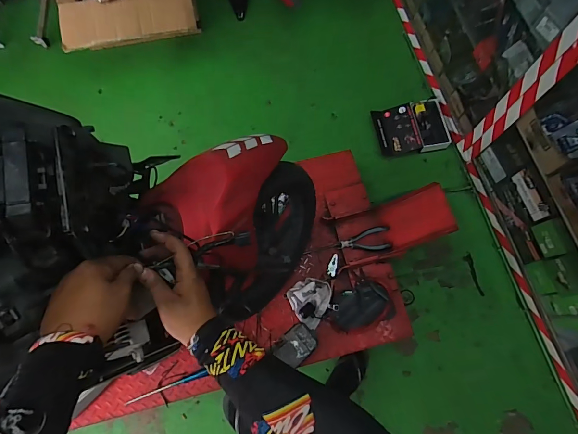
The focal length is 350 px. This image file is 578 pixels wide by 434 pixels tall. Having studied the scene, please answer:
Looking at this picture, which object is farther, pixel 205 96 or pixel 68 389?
pixel 205 96

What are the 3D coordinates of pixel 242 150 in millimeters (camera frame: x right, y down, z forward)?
(-95, -134, 709)

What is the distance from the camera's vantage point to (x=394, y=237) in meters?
1.182

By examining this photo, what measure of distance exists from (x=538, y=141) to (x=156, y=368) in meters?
1.410

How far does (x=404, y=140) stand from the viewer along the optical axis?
1500 millimetres

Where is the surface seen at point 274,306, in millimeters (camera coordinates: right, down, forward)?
(-49, 296, 1156)

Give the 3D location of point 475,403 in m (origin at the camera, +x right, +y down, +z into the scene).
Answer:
(0.661, 0.661, 1.232)

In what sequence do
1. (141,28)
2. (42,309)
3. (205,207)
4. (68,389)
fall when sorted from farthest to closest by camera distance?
(141,28)
(205,207)
(42,309)
(68,389)

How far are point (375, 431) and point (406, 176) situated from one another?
125.7 centimetres

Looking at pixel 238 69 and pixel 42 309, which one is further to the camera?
pixel 238 69

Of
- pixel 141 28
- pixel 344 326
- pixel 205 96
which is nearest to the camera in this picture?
pixel 344 326

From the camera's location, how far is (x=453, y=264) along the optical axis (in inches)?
54.43

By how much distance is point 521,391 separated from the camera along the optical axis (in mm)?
1238

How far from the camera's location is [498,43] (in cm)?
120.5

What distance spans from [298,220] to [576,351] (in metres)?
1.020

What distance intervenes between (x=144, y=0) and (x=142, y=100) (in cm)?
40.3

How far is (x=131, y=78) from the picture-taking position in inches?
65.16

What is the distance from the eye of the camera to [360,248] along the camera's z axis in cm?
120.1

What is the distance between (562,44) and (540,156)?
0.322m

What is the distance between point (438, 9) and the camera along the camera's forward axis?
153.3cm

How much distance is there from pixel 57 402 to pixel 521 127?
53.54 inches

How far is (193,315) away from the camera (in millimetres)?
449

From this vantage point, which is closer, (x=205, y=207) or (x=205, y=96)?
(x=205, y=207)
